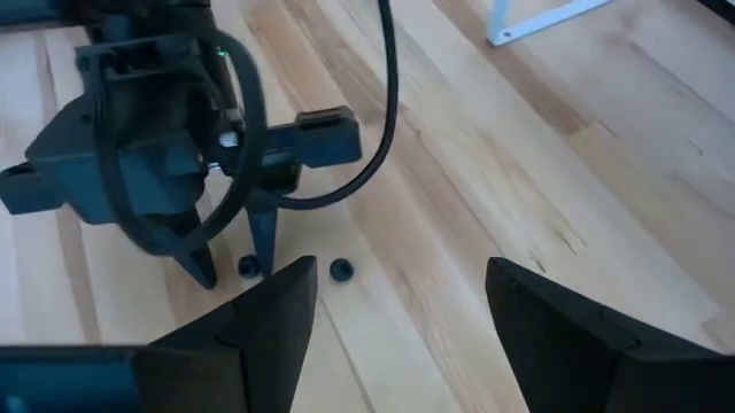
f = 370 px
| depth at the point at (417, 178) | 27.9cm |
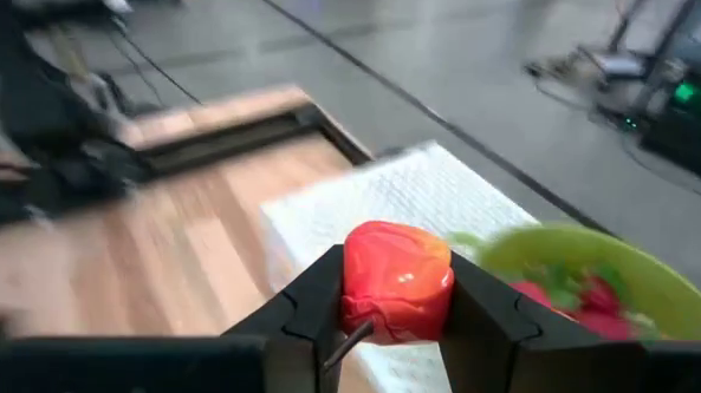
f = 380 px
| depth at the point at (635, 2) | 290.3cm |
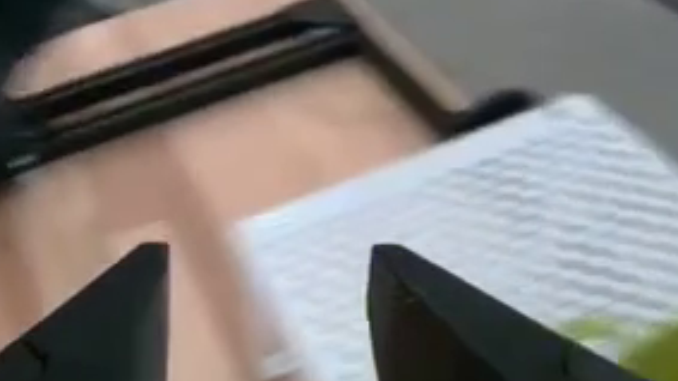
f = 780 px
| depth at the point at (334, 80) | 69.3cm |
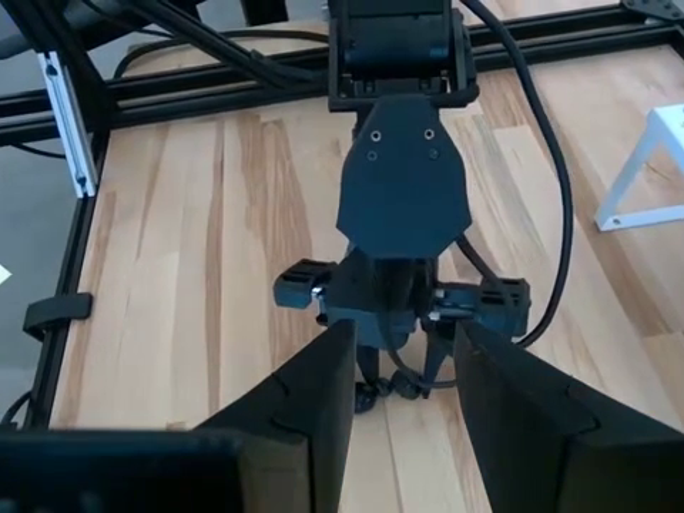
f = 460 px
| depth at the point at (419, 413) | 36.0cm |
